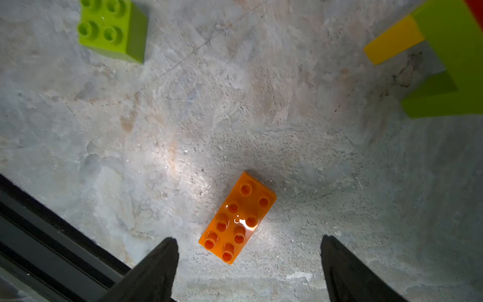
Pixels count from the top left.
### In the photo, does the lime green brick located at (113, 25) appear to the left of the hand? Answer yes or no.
yes

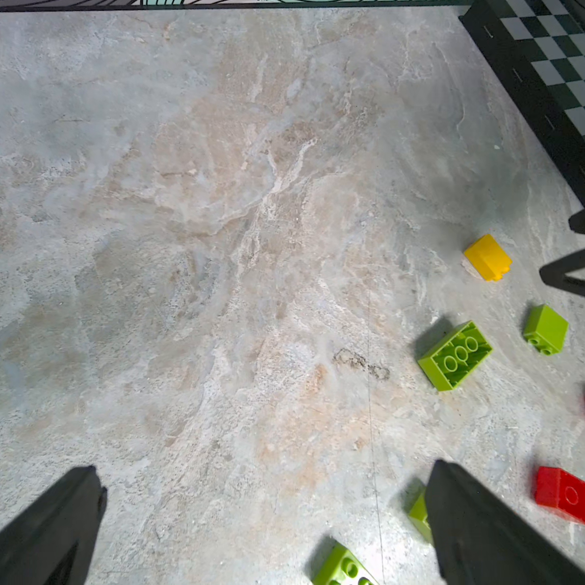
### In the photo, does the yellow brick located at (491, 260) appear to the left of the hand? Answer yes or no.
no

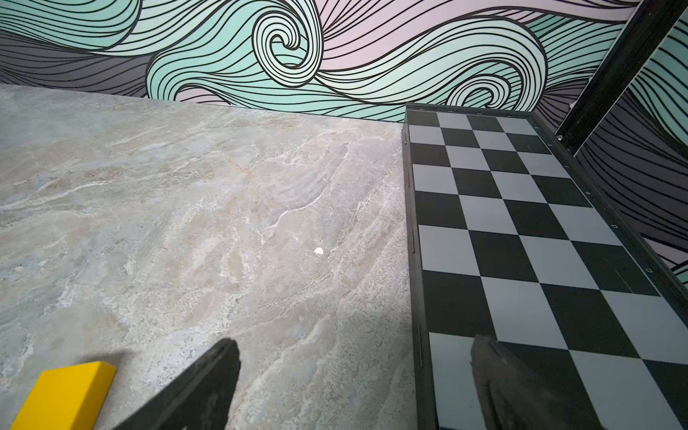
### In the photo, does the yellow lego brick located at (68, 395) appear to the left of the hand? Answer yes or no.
yes

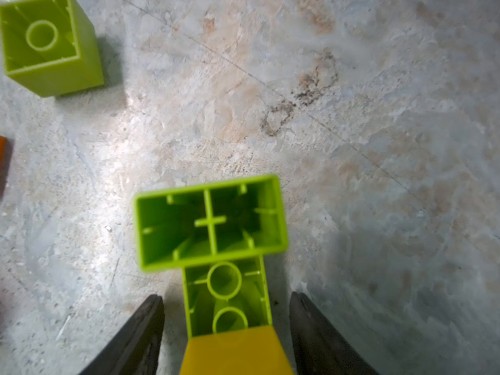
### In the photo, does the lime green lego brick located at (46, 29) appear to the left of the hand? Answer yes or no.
yes

